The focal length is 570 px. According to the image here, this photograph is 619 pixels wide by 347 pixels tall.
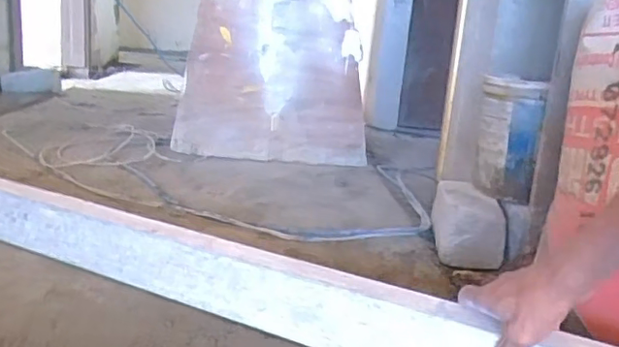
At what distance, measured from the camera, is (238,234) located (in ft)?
3.192

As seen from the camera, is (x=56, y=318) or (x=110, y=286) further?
(x=110, y=286)

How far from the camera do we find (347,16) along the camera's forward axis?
1.462 meters

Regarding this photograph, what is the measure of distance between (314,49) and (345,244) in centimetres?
69.7

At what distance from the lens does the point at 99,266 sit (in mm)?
775

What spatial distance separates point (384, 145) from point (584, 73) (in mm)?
1313

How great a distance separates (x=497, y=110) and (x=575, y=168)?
1.025ft

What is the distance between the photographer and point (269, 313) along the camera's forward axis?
2.117ft

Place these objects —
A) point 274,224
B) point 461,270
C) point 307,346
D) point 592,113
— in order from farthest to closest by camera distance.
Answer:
point 274,224
point 461,270
point 592,113
point 307,346

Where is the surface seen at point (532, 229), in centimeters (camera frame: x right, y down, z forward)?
(36.3, 9.1, 93.7)

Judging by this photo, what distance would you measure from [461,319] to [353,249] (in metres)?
0.377

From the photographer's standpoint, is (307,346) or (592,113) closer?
(307,346)

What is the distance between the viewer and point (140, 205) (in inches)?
41.58

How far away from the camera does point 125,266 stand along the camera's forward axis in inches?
29.40

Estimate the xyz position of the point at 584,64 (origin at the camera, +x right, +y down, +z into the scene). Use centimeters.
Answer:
(34.3, -13.6, 71.7)

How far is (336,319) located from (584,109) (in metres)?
0.403

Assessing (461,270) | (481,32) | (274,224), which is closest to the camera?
(461,270)

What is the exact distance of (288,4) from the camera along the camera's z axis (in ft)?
4.799

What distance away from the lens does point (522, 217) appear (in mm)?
965

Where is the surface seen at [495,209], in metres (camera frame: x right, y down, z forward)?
(0.309, 0.060, 0.955)

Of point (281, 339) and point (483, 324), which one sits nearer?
point (483, 324)

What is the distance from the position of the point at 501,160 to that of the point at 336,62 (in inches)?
23.78

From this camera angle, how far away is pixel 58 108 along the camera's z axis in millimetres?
2123
